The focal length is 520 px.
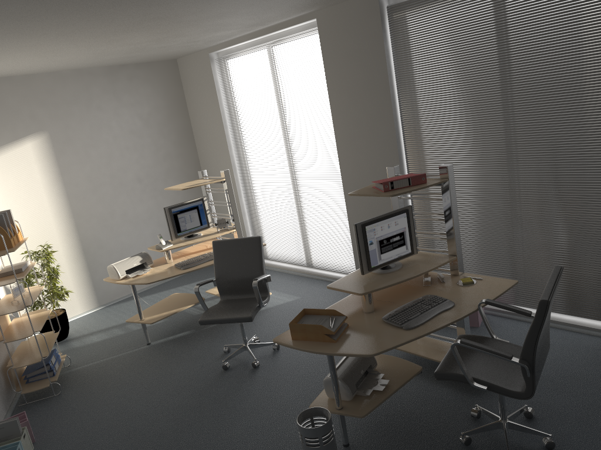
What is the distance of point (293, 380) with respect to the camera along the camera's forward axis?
13.9ft

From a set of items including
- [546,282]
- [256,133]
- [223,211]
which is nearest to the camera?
[546,282]

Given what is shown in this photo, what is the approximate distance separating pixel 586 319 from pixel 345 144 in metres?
2.75

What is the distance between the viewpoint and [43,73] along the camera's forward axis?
616 cm

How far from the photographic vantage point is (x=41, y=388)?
460 centimetres

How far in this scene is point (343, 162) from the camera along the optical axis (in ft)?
18.3

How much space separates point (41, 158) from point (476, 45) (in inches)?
196

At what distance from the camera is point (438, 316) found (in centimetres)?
330

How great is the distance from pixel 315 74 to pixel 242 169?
1.85m

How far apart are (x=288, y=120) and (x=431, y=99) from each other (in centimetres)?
195

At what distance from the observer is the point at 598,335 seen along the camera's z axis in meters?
4.08

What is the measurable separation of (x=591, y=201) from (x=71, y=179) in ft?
18.5

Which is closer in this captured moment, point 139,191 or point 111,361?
point 111,361

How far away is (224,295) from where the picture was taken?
4.90m

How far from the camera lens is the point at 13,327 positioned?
4.77 metres

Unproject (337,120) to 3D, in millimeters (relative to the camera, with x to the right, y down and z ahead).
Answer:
(390, -1090, 5448)

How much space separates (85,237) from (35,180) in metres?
0.91

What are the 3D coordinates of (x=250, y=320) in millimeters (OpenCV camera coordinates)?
(-412, 798, 4326)

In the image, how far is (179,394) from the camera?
171 inches

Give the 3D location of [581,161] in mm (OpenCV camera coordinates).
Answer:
(2099, -476, 3889)

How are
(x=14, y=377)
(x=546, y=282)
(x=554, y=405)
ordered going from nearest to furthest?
(x=554, y=405)
(x=546, y=282)
(x=14, y=377)

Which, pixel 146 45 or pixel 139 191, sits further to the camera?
pixel 139 191

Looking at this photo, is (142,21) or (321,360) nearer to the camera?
(142,21)
